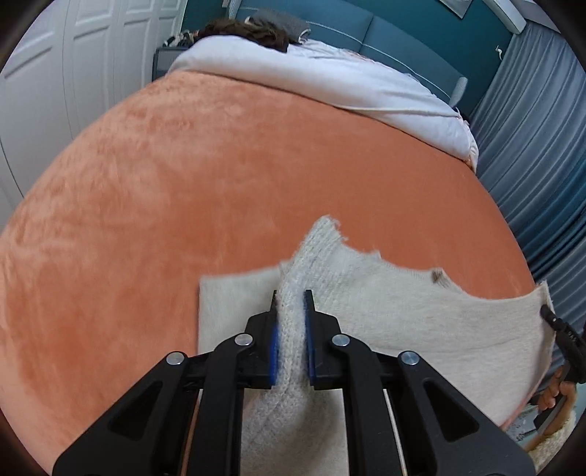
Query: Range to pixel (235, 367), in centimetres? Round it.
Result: 6 cm
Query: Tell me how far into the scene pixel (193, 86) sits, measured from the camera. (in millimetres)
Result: 498 mm
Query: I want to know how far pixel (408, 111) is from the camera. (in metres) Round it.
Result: 0.79 m
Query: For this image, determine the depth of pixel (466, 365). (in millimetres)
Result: 195 mm
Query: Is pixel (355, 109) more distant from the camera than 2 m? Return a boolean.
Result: false
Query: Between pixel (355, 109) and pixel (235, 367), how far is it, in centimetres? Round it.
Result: 90 cm
